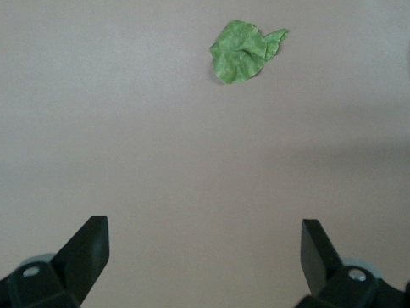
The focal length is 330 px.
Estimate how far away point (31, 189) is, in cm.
63.0
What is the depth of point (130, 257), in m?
0.629
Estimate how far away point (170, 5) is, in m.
0.589
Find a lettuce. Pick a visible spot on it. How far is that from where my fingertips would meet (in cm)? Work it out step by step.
Where the fingertips would meet: at (205, 234), depth ≈ 16.4 cm
Lettuce: at (242, 51), depth ≈ 57.7 cm
Forward = object depth − fingertip depth = 57.7 − 16.4 = 41.3 cm
Right of the fingertips ≈ 3.9 cm
Down from the fingertips ≈ -16.6 cm
Total distance = √(forward² + right² + down²) = √(41.3² + 3.9² + (-16.6)²) = 44.7 cm
